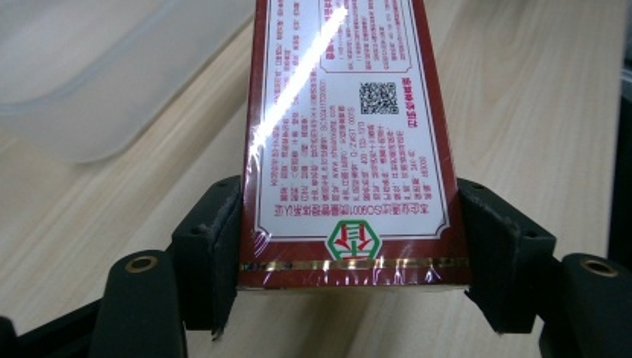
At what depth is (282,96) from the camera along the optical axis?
9.4 cm

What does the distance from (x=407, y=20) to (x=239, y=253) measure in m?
0.088

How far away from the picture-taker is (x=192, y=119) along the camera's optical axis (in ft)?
0.544

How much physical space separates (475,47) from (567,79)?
5.6 cm

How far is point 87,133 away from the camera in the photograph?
0.127 metres

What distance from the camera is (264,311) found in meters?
0.130

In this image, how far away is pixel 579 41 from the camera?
20.9 centimetres

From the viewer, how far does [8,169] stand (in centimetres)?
14.8

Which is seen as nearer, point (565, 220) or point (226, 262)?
point (226, 262)

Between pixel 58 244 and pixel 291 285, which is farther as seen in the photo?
pixel 58 244

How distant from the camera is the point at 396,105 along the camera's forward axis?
9.4 cm

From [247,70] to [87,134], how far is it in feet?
0.281

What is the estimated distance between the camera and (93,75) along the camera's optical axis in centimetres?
11.1

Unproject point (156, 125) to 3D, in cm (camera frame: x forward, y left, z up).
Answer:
(16.3, 7.9, 2.6)

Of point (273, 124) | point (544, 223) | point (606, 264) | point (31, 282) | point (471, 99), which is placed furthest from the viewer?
point (471, 99)

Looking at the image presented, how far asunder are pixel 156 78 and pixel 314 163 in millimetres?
101

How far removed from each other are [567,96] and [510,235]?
0.554ft

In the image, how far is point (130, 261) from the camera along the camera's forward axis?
0.066 metres

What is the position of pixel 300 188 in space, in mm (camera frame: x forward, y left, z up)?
(85, 4, -2)

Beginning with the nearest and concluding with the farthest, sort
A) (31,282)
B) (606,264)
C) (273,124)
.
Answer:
(606,264), (273,124), (31,282)

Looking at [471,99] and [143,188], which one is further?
[471,99]

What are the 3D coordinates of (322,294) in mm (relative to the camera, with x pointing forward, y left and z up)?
(133, -2, -47)
